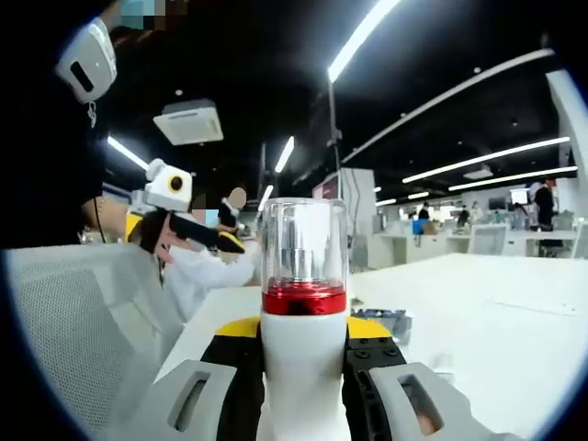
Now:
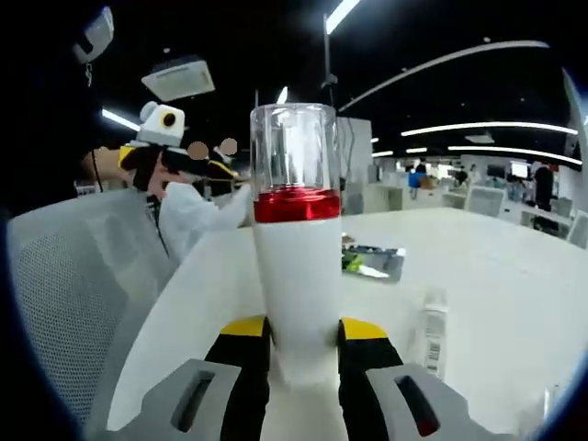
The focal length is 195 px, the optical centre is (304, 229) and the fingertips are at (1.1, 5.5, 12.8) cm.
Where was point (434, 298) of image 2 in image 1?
[441, 361]
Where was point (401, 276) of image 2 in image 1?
[409, 339]
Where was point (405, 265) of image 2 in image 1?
[413, 327]
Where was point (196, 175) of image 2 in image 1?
[205, 244]
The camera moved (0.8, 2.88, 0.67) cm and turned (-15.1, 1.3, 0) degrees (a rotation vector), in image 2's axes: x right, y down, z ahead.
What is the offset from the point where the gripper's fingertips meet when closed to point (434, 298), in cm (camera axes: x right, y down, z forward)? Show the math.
Same point in image 1: (441, 361)
Lens distortion: too large to triangulate
Depth by eye ≈ 15.1 cm
Right of the camera ≈ 12.6 cm
Down from the camera ≈ 6.7 cm
From the fingertips = (right, down, depth) - fingertips = (12.6, 6.7, 15.1) - (1.1, 5.5, 12.8) = (11.5, 1.2, 2.3) cm
If I closed now, would that point be between the fingertips? no
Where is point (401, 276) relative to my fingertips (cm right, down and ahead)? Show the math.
Same point in image 1: (409, 339)
Lens distortion: too large to triangulate
Depth by eye ≈ 25.0 cm
Right of the camera ≈ 13.8 cm
Down from the camera ≈ 6.7 cm
From the fingertips = (right, down, depth) - fingertips = (13.8, 6.7, 25.0) - (1.1, 5.5, 12.8) = (12.7, 1.2, 12.2) cm
If I closed now, would that point be between the fingertips? no
